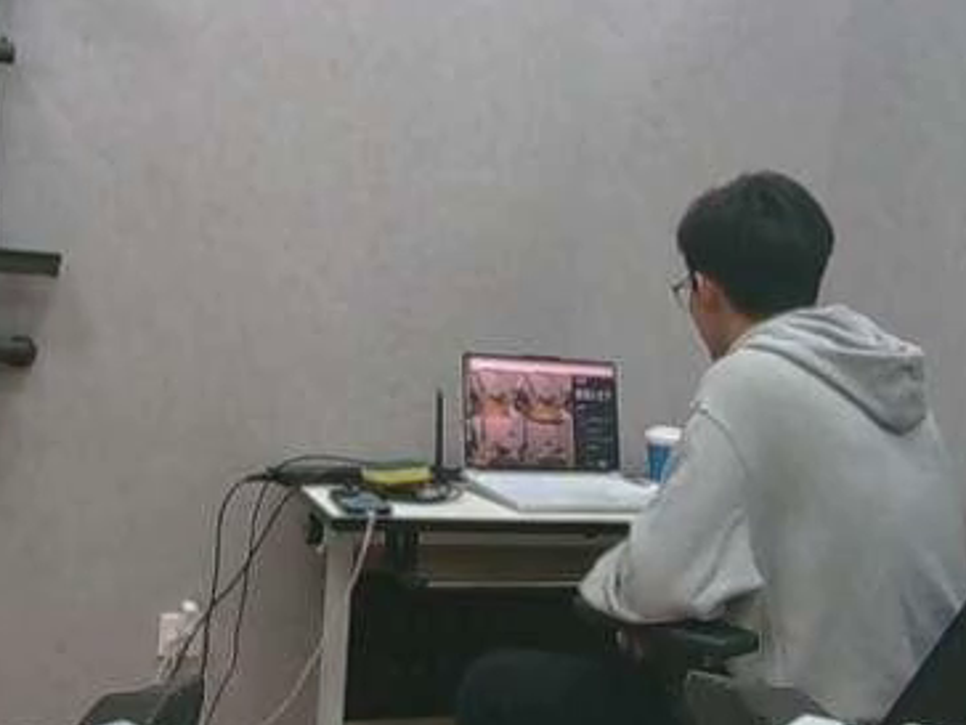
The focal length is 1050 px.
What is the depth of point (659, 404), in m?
2.36
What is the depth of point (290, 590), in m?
2.16
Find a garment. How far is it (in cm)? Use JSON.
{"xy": [805, 519], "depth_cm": 122.6}
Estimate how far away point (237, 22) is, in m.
2.01
